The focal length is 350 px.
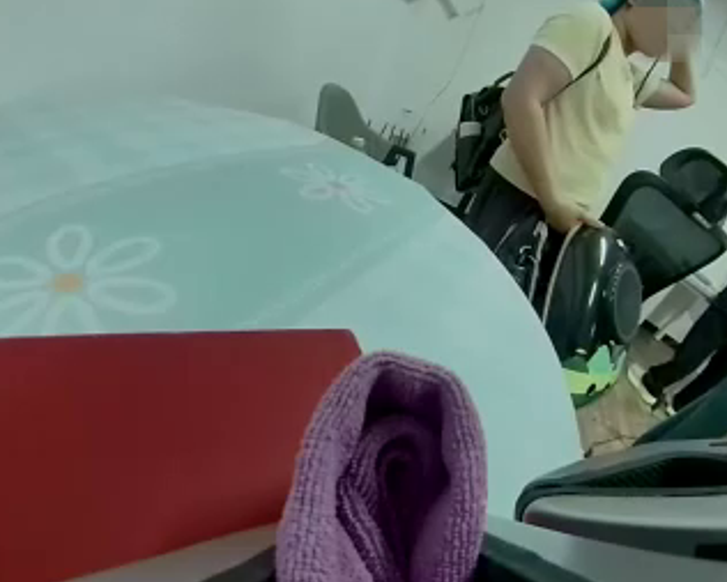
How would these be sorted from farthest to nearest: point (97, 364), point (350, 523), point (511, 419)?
point (511, 419)
point (97, 364)
point (350, 523)

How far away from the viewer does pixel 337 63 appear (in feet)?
4.79

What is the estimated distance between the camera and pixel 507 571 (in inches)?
2.20

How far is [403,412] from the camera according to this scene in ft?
0.29

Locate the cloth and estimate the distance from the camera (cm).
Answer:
(383,564), 7.1 cm

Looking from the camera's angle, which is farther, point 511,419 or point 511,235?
point 511,235

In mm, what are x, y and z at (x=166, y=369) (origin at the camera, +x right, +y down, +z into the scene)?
(-87, 32, 139)

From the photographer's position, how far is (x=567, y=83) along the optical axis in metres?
0.61

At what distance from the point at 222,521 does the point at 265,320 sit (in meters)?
0.15

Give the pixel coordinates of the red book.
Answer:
(31, 449)

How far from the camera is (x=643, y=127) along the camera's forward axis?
1991mm

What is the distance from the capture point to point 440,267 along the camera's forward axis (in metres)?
0.40

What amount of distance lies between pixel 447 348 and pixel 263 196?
267 millimetres

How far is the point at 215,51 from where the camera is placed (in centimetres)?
86.2

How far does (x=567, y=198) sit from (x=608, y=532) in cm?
76.7

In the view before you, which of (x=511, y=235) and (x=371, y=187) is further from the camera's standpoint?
(x=511, y=235)

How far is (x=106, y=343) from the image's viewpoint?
13.7 centimetres

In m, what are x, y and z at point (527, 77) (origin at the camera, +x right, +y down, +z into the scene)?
(0.323, -0.442, 0.621)

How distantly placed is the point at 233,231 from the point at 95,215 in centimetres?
12.9
